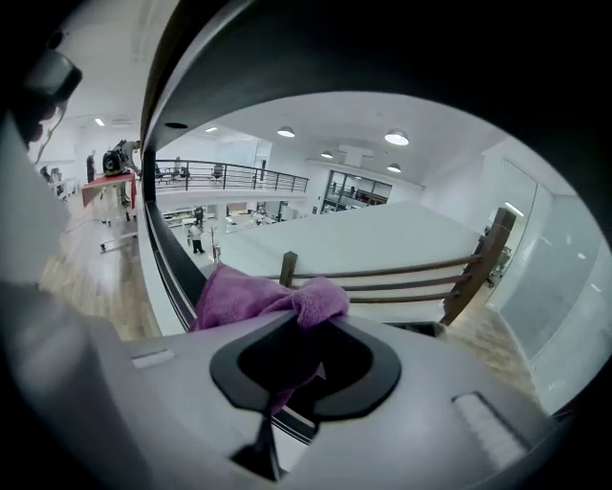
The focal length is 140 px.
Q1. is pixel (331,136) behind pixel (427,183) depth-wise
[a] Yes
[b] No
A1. a

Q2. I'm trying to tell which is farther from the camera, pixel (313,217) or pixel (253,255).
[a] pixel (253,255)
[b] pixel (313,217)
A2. a

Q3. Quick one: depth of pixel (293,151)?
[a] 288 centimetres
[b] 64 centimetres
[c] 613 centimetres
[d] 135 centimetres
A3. c

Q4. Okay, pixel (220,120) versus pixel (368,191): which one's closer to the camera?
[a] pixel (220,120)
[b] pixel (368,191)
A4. a

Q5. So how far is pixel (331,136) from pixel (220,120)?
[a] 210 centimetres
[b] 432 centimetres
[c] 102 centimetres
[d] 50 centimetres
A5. b

